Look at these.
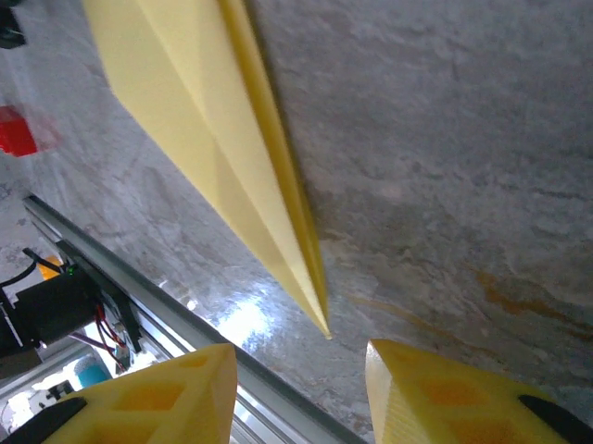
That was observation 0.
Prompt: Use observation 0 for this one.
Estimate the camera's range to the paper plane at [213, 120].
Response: About 0.11 metres.

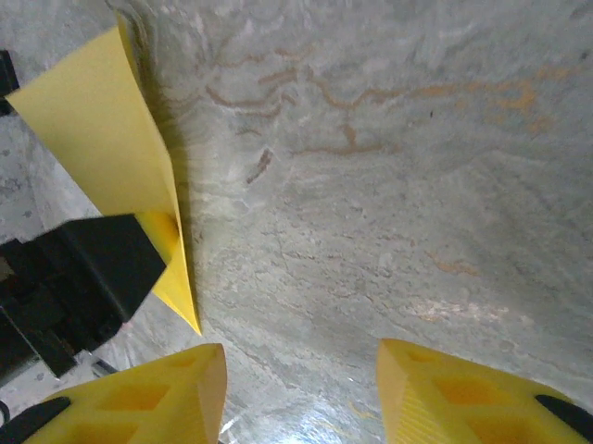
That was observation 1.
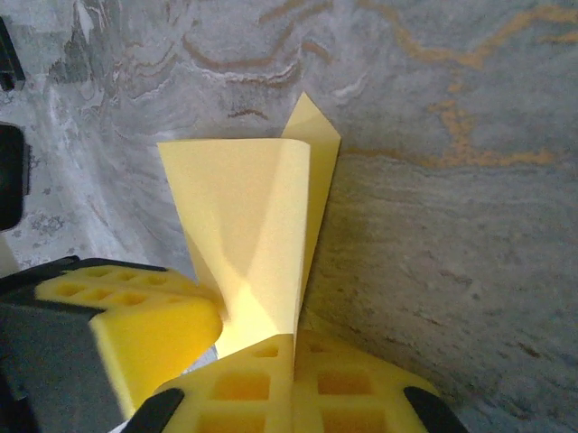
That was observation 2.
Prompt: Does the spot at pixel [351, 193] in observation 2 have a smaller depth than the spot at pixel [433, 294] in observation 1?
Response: Yes.

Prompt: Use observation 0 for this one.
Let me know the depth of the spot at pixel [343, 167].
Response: About 0.09 metres.

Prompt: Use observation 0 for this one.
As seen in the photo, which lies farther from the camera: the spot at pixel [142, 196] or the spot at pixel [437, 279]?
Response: The spot at pixel [142, 196].

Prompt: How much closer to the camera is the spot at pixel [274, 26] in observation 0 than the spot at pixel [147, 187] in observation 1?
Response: 0.15 metres.

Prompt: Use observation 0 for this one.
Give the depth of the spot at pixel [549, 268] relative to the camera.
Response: About 0.06 metres.

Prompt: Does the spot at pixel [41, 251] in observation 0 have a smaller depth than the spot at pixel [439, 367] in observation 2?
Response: No.

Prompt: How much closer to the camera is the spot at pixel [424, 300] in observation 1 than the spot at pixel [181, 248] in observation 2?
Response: 0.05 metres.

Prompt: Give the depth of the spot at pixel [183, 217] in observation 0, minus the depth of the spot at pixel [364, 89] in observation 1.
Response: 0.05 metres.

